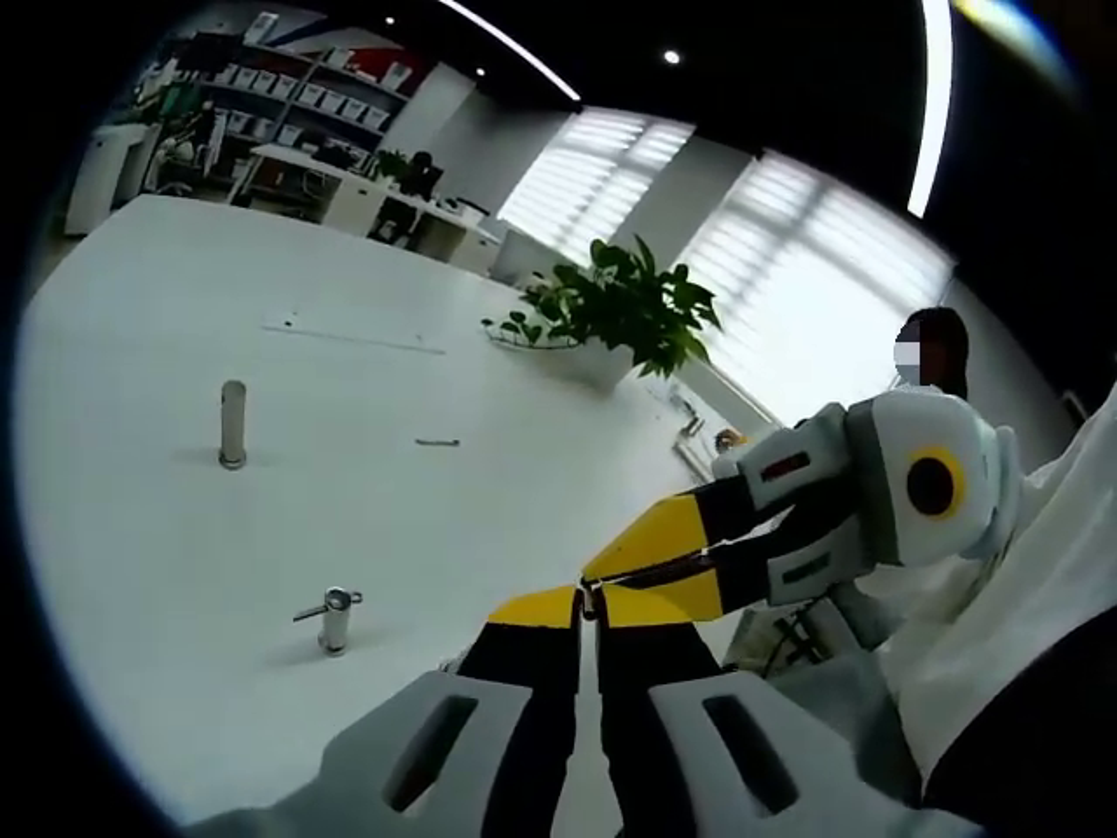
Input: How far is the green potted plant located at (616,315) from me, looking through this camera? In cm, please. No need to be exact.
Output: 79 centimetres.
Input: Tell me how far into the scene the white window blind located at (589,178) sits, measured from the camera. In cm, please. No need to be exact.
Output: 309 centimetres.
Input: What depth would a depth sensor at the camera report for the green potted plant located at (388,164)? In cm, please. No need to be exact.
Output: 218 centimetres.
